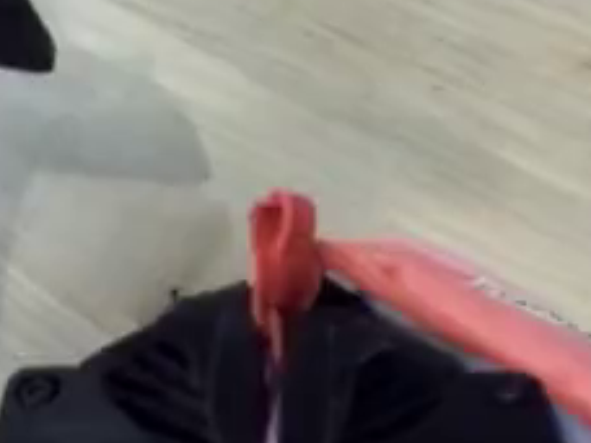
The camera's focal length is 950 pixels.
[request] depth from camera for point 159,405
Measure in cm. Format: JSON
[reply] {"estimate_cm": 14.3}
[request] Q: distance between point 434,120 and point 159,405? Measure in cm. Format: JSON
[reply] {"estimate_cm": 18.7}
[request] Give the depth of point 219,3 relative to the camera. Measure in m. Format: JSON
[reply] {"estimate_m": 0.340}
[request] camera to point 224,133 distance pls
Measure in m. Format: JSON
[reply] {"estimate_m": 0.323}
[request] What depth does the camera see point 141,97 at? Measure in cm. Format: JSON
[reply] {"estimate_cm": 33.6}
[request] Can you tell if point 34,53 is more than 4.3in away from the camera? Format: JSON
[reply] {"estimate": true}
